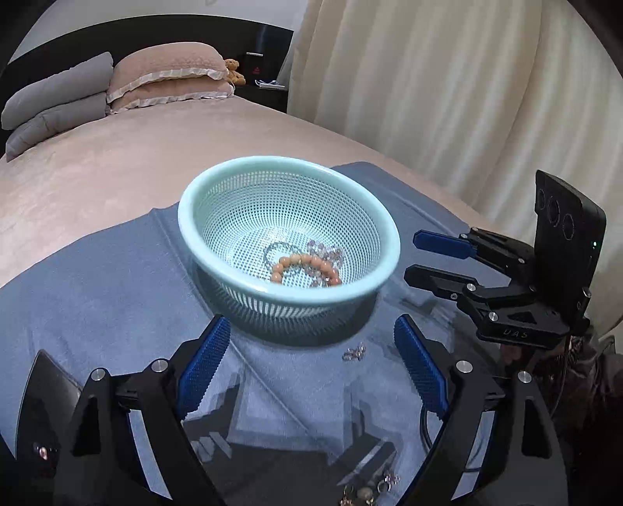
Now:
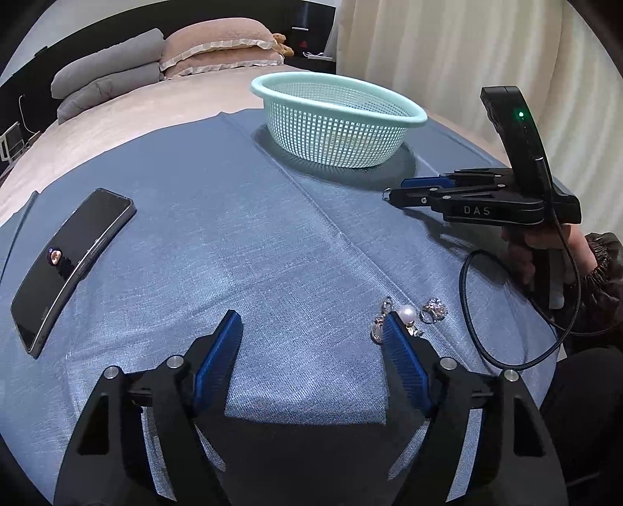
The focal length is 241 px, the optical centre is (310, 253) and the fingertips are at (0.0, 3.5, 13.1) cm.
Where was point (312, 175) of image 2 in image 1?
[264, 340]
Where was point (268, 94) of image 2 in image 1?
[195, 254]
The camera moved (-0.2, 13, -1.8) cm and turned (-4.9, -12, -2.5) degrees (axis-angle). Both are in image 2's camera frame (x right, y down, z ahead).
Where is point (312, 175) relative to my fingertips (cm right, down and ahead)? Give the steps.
Same point in image 1: (264, 340)
Lens distortion: small
With the camera's turn undone = (264, 340) rotated by (4.9, 12, 2.5) degrees = (312, 315)
Shift in y = 315 - 175 = 140 px
Pixels from centre = 315 - 253 = 62 px
Depth = (focal length · move down - pixels from centre · move ahead) / shift = (241 · 13 - 62 · (-1.8)) / 140 = (3133 - (-111.6)) / 140 = 3244.6 / 140 = 23.2 cm
Right of the camera ≈ 0.2 cm
Down from the camera ≈ -7.8 cm
From the fingertips = (right, down, depth) - fingertips = (0.2, -7.8, 23.2) - (0.0, 3.5, 13.1) = (0.2, -11.3, 10.1) cm
Between the fingers? no
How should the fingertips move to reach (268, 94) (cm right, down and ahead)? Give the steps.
Same point in image 1: (195, 254)
Lens distortion: too large to triangulate
Depth by eye ≈ 18.1 cm
Right of the camera ≈ -3.9 cm
Down from the camera ≈ -14.4 cm
From the fingertips = (right, down, depth) - fingertips = (-3.9, -14.4, 18.1) - (0.0, 3.5, 13.1) = (-3.9, -17.9, 5.0) cm
Between the fingers? no
